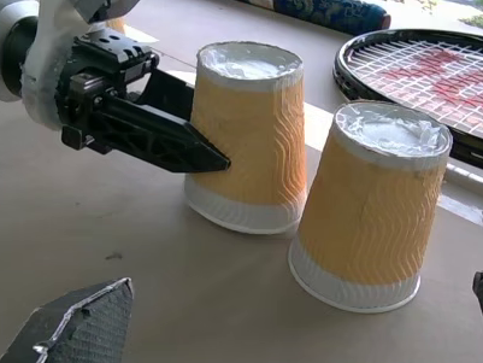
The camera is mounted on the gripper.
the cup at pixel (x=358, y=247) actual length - 9.9 centimeters
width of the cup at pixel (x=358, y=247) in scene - 5.7 centimeters
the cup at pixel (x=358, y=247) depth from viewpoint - 21.9 centimeters
